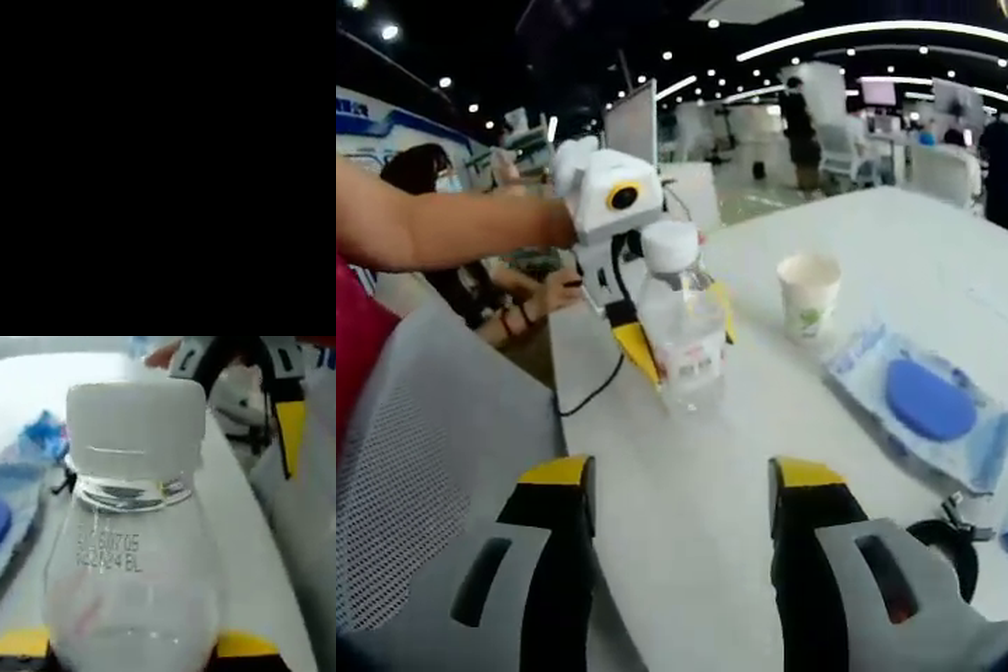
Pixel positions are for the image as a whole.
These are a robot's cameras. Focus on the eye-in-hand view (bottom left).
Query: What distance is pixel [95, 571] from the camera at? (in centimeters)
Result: That's 6.5cm.
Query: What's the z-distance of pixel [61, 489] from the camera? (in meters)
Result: 0.326m, roughly.
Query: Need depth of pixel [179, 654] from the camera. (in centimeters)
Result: I'd estimate 7.2cm.
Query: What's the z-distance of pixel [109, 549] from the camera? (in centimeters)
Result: Pixel [109, 549] sits about 6.4cm away.
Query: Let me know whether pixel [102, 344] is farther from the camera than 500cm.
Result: No.
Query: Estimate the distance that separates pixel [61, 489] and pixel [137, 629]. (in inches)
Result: 11.3in
